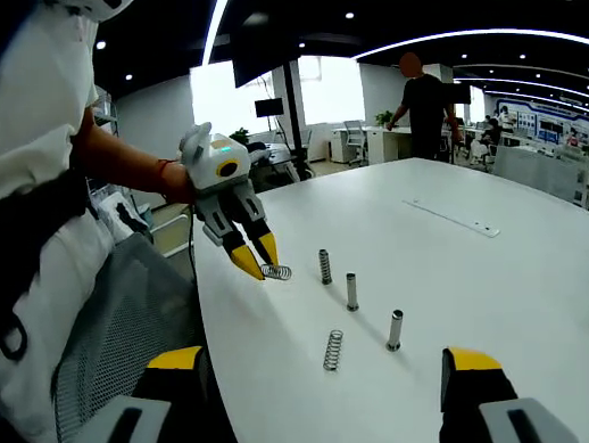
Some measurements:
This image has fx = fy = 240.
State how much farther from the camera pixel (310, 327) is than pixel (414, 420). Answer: 149 mm
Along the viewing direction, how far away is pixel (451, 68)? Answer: 4182 mm
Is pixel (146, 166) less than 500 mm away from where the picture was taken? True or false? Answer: true
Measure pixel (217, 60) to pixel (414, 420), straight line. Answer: 5197 mm
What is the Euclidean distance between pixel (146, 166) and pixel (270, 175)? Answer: 2621 mm
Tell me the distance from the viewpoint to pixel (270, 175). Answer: 2899 mm
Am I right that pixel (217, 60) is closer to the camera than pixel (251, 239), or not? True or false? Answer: false
